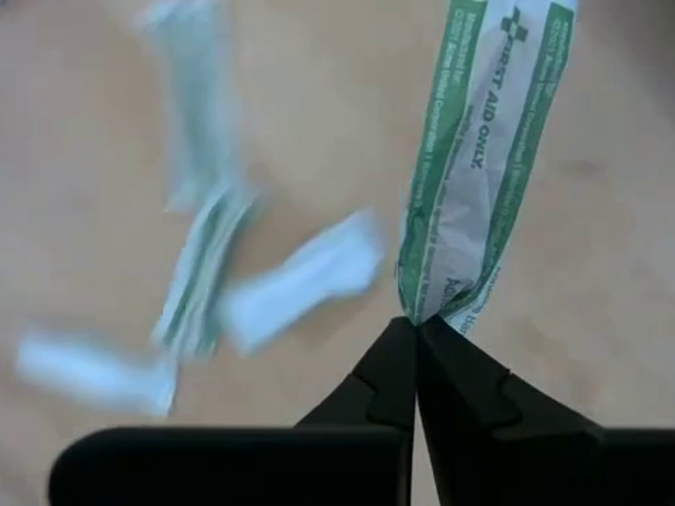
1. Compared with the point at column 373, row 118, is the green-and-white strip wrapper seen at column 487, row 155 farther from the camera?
no
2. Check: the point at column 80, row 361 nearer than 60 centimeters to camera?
yes
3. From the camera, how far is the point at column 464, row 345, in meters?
0.08 meters
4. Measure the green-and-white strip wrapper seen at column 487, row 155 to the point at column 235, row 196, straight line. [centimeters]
14 centimeters
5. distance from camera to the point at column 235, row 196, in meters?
0.22 meters
